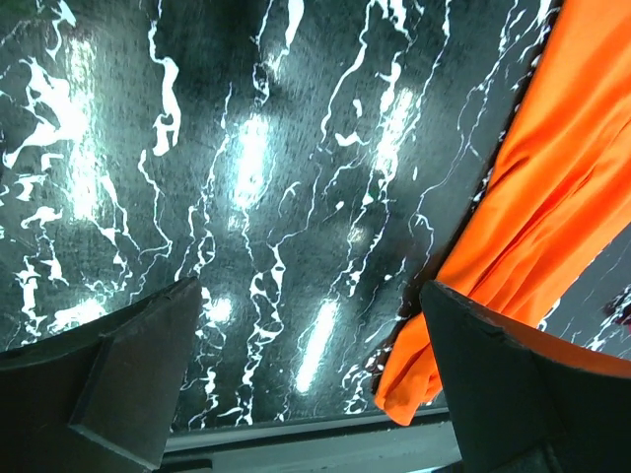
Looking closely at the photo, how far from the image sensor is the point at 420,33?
0.732 ft

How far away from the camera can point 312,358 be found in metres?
0.360

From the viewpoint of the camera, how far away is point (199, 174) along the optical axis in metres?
0.232

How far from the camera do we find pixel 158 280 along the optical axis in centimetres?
26.5

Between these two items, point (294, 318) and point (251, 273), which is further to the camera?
point (294, 318)

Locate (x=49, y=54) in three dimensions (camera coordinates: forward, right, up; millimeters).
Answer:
(179, -126, 87)

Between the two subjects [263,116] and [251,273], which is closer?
[263,116]

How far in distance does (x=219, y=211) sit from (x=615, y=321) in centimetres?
54.0

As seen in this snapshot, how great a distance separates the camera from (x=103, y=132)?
203 mm

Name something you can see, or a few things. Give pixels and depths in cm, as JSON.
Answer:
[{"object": "orange shirt", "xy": [552, 197], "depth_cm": 30.6}]

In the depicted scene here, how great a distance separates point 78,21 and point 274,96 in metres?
0.098

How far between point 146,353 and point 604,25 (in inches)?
12.43

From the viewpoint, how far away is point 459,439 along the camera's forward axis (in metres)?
0.112

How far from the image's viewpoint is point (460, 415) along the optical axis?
112 mm

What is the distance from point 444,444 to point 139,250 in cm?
51.7

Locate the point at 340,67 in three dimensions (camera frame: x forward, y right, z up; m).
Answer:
(0.221, 0.014, 0.100)

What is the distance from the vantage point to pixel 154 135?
0.212m

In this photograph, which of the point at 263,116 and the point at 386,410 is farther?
the point at 386,410
